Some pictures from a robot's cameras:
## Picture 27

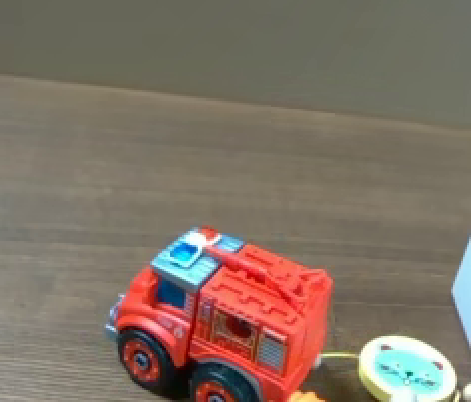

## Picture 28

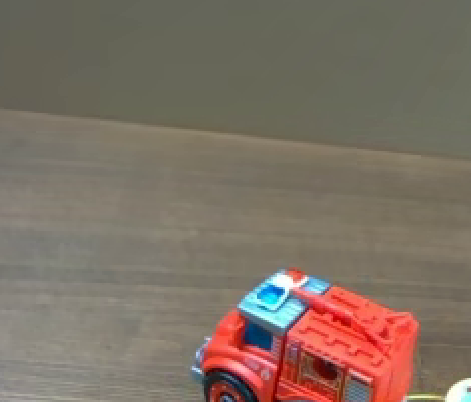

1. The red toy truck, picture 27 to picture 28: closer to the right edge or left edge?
right edge
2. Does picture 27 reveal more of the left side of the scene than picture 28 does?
no
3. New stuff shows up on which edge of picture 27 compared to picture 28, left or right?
right
